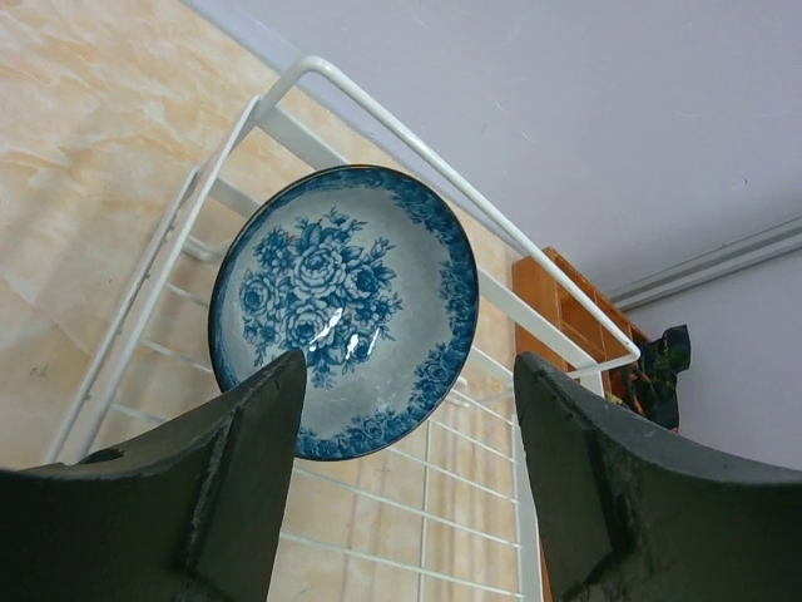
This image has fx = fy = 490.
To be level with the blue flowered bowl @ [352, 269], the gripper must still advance 7.8cm.
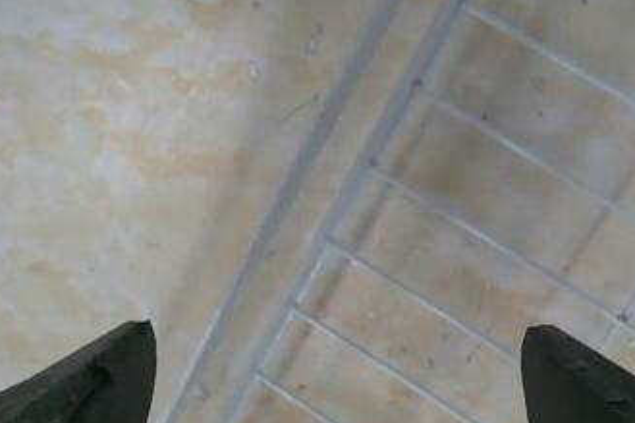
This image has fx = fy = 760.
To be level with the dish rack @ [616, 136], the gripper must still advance 10.4cm.
